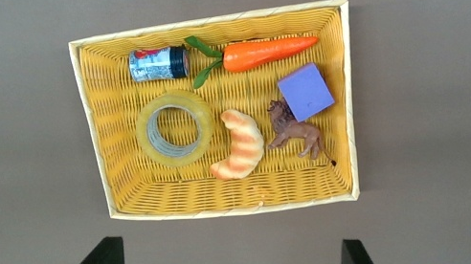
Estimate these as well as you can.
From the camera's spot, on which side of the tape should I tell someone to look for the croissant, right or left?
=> right
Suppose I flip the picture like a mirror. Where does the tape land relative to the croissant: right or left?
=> right
